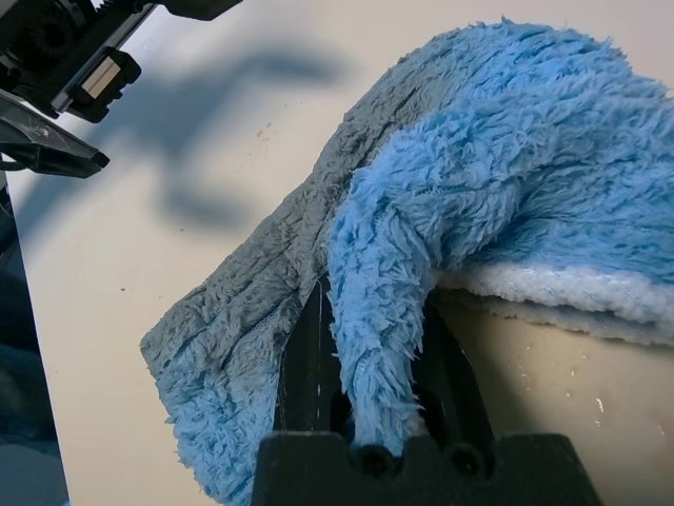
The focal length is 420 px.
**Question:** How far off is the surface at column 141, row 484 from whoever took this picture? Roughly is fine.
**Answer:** about 0.15 m

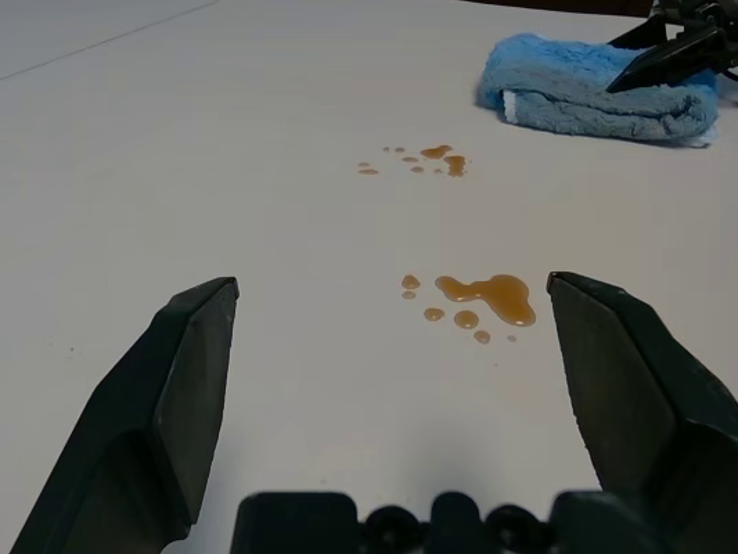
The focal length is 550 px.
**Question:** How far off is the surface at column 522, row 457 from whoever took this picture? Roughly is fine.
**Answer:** about 0.19 m

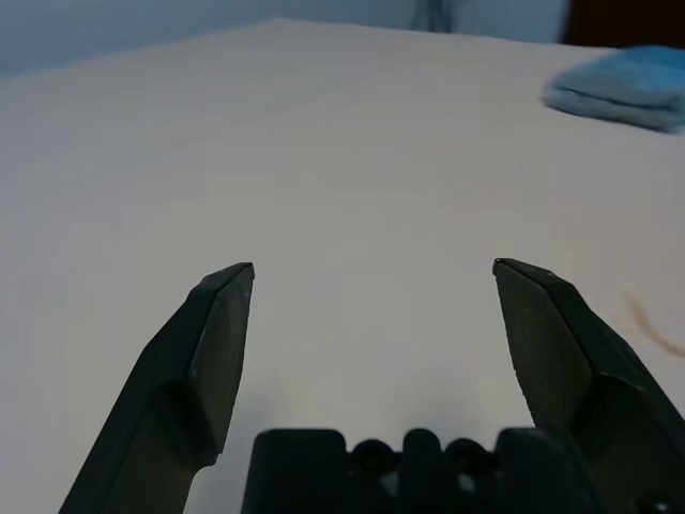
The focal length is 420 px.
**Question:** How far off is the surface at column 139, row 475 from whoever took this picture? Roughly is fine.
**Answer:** about 0.07 m

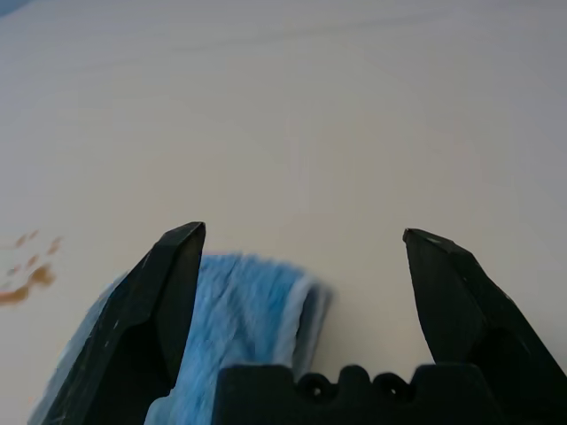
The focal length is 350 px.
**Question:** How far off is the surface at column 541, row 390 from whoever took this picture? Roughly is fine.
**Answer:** about 0.06 m

